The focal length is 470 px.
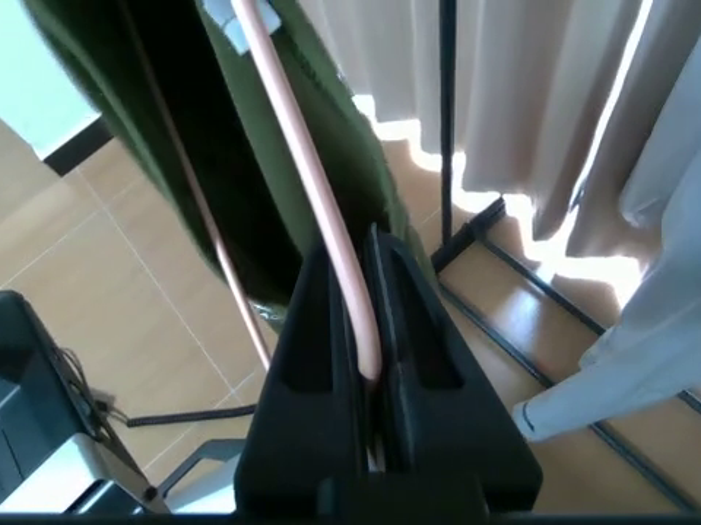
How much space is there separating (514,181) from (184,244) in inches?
34.60

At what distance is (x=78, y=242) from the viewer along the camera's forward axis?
1.426 m

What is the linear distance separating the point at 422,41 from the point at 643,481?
0.901m

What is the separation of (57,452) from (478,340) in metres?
0.857

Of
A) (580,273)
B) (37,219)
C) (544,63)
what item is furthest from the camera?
(37,219)

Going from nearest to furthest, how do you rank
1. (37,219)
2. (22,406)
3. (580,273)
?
(22,406), (580,273), (37,219)

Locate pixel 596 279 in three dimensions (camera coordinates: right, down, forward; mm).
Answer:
(522, 36, 1042)

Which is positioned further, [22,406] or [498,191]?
[498,191]

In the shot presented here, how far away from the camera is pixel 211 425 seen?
3.562 ft

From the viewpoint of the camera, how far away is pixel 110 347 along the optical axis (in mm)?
1241

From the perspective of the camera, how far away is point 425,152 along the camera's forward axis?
1250 millimetres

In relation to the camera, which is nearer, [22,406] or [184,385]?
[22,406]

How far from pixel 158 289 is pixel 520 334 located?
92.6 cm

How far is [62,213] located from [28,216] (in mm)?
150

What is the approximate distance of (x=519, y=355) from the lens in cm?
101.2

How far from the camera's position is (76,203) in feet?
4.922

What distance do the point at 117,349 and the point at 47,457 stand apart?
3.048 ft

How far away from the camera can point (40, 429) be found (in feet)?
1.294

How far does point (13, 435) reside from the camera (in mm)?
397

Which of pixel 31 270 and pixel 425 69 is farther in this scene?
pixel 31 270

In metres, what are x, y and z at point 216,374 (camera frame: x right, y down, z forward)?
(-0.324, 0.271, 1.137)

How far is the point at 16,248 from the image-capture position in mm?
1489

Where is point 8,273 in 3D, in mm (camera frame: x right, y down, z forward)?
(-1096, 35, 1452)
